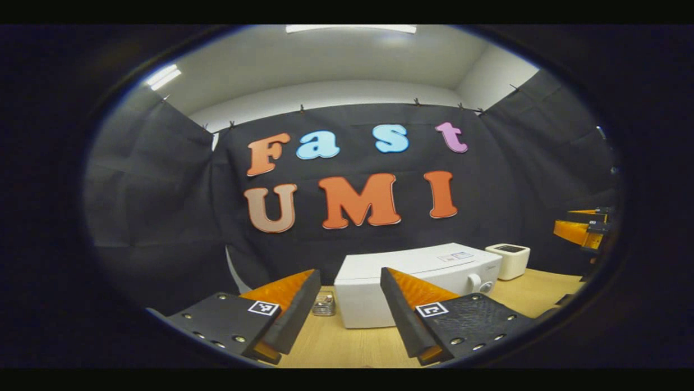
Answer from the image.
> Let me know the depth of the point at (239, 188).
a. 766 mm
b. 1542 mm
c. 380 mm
a
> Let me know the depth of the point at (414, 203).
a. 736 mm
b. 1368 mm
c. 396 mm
a
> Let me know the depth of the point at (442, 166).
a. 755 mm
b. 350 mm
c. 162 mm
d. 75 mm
a
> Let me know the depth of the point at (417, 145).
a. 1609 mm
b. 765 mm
b
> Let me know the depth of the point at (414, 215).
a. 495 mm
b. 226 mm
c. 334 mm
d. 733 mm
d
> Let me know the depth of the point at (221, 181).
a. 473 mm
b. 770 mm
b
